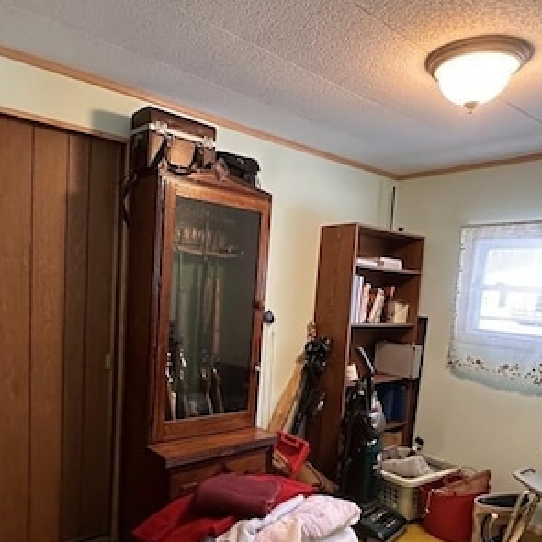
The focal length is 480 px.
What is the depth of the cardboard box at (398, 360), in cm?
338.3
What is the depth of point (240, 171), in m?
2.355
